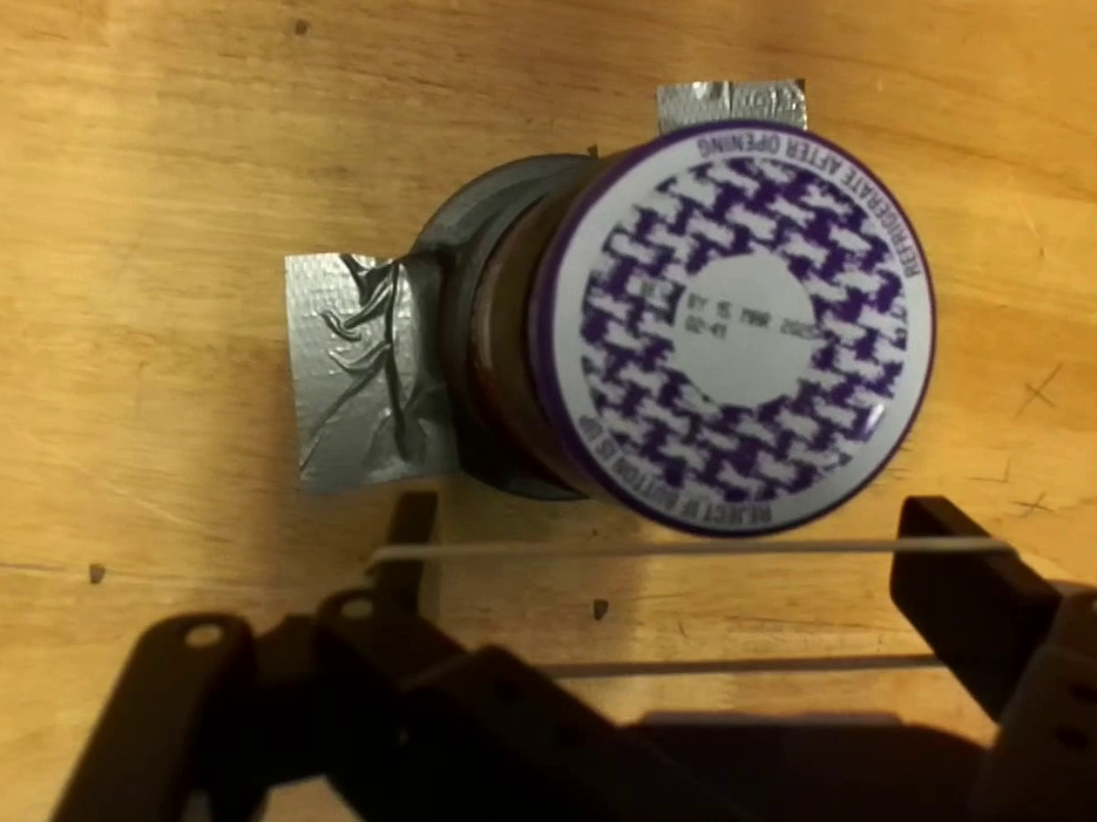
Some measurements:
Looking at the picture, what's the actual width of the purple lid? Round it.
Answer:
7 centimeters
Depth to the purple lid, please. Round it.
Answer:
13 centimeters
